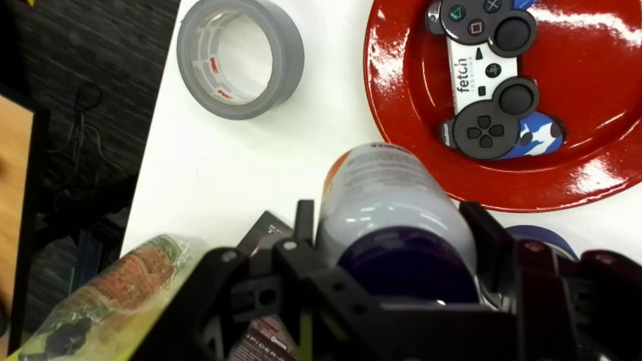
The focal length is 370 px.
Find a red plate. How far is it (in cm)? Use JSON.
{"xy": [583, 59], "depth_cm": 29.3}
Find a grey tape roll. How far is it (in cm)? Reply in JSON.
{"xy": [232, 104], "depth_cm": 32.9}
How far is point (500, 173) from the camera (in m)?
0.322
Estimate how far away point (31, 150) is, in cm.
52.3
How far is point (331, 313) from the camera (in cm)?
8.5
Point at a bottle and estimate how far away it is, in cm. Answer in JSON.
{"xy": [395, 234], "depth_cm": 13.1}
